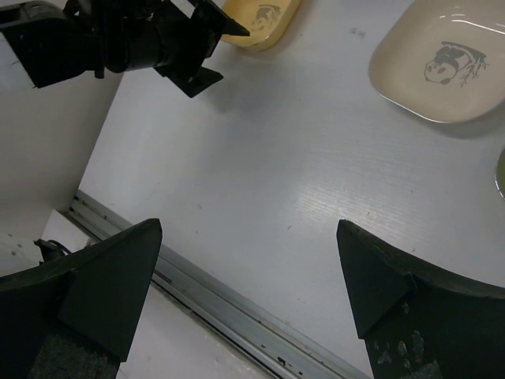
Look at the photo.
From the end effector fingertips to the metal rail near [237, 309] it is 304 millimeters.
